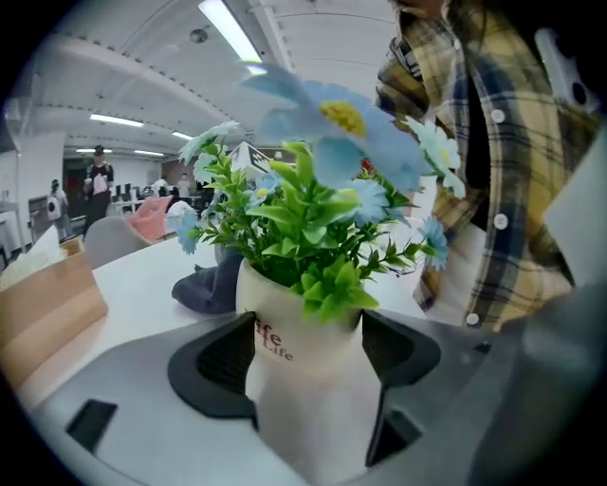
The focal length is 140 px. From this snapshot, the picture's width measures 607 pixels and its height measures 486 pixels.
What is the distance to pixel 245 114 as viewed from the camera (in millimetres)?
2633
